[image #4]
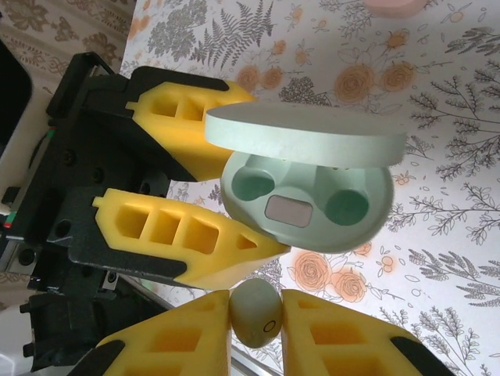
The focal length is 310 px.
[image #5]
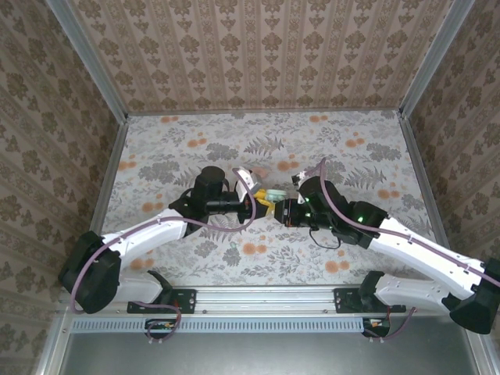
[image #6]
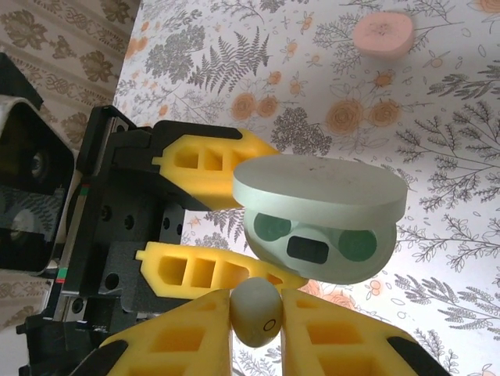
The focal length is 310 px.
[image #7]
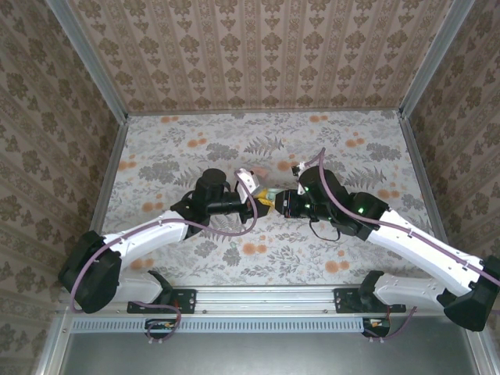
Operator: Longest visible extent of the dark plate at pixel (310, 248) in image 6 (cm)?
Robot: Around 1.5 cm.
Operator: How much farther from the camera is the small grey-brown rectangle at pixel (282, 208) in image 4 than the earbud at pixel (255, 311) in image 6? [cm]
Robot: 2.1 cm.
